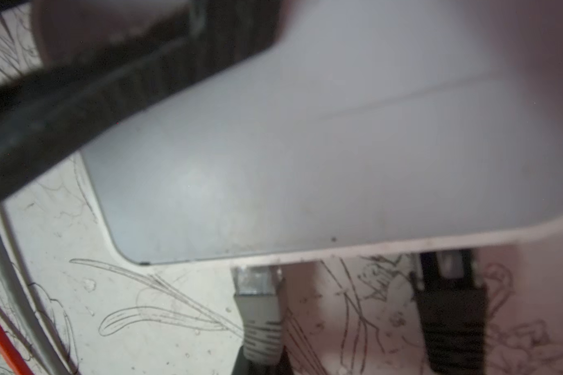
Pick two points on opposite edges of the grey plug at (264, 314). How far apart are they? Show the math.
Physical span ≈ 1.2 cm
Edges: (240, 317), (281, 313)
Span in pixels = √((281 - 240)² + (317 - 313)²) = 41 px
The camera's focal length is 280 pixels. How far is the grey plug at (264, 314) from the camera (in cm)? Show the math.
Distance = focal length · physical span / span in pixels = 280 · 1.2 / 41 = 8.2 cm
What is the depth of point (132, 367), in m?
0.12
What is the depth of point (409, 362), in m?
0.08
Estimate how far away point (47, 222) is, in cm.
11.6
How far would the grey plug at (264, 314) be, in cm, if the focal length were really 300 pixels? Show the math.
Distance = focal length · physical span / span in pixels = 300 · 1.2 / 41 = 8.8 cm
